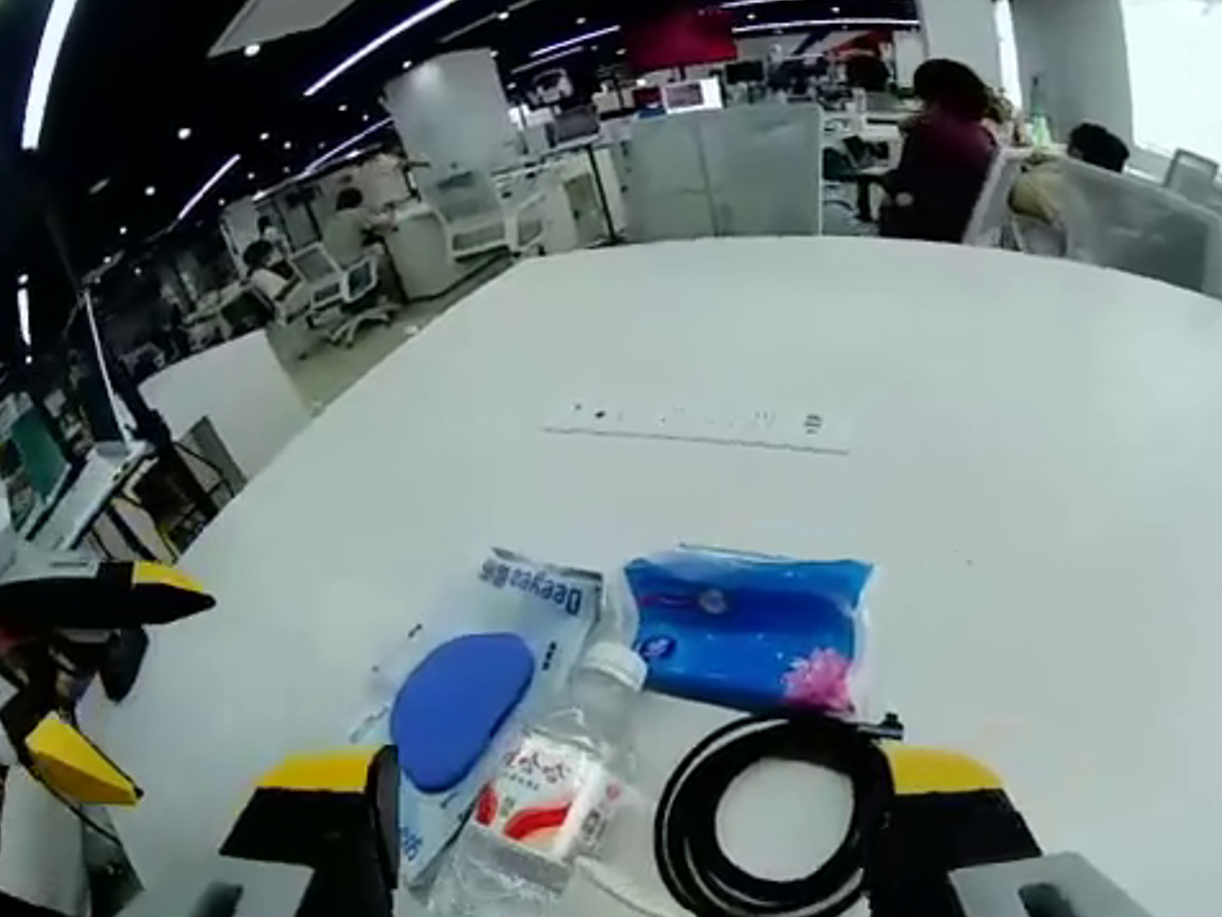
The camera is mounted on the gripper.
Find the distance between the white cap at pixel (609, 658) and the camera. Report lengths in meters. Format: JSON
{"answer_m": 0.270}
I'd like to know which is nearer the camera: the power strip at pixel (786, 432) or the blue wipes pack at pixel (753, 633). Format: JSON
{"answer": "blue wipes pack"}
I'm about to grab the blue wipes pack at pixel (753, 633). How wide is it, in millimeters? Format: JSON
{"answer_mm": 82}
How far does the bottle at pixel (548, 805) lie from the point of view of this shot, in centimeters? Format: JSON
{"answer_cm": 20.9}
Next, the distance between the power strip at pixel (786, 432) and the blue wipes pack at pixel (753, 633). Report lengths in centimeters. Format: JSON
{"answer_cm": 21.7}
